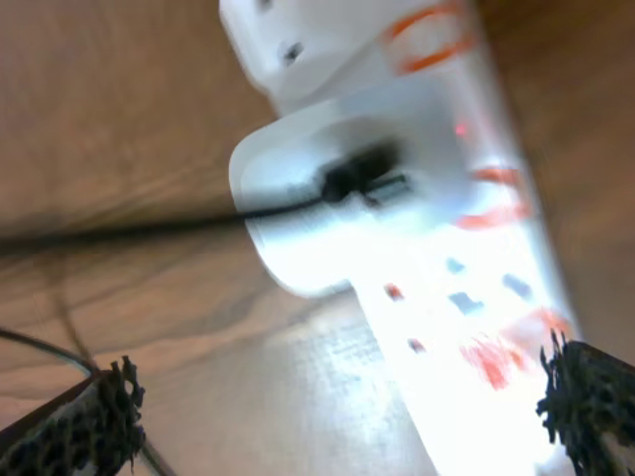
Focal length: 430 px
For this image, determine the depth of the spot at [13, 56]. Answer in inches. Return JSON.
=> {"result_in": 8}
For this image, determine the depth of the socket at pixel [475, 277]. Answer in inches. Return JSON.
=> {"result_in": 6}
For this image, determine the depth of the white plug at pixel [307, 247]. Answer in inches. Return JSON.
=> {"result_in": 5}
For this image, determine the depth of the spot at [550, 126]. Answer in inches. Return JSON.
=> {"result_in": 6}
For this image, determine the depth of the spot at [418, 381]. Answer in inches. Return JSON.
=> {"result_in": 7}
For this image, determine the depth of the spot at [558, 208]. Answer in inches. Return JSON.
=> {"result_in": 6}
